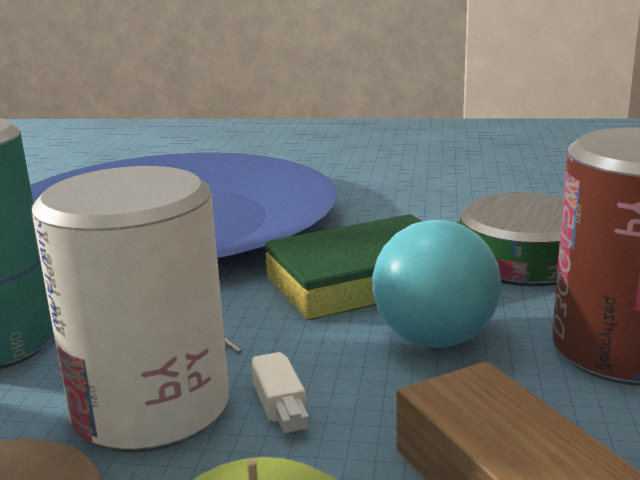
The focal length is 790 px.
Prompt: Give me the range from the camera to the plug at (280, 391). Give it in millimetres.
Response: 360 mm

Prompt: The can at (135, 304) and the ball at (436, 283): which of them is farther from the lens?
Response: the ball

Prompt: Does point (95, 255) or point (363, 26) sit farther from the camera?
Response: point (363, 26)

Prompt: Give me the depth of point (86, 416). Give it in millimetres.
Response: 340 mm

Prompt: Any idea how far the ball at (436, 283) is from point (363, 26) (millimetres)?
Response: 2523 mm

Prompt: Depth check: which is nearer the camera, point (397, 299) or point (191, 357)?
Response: point (191, 357)

